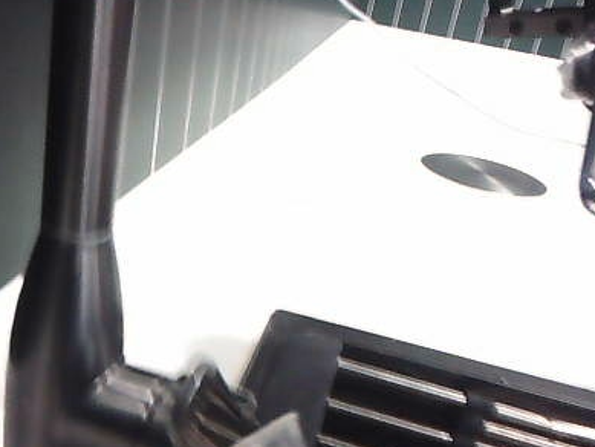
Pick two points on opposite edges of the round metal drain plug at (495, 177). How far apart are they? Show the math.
Real size ≈ 16.4 cm
Endpoints: (421, 159), (544, 190)
Apparent size = √((544 − 421)² + (190 − 159)²) = 127 px
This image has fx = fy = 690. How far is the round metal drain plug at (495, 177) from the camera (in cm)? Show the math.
Distance from the camera = focal length × real size ÷ apparent size = 690 × 16.4 ÷ 127 = 89.1 cm
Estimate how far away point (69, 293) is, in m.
0.227
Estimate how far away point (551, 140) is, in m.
1.198
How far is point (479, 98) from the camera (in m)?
1.443
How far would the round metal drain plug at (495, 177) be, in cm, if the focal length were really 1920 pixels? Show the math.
Distance from the camera = focal length × real size ÷ apparent size = 1920 × 16.4 ÷ 127 = 247.9 cm
